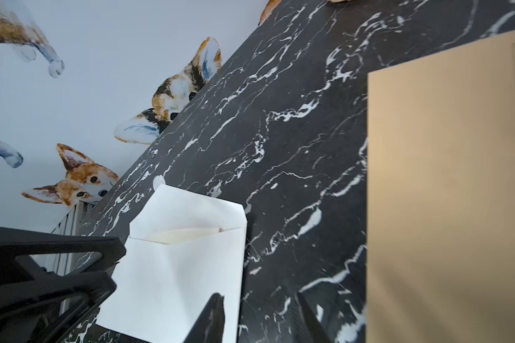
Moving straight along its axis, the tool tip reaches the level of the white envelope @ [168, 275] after 10.2 centimeters.
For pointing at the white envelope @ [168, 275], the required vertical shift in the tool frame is down.
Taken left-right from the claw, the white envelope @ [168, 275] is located 10.1 centimeters to the left.
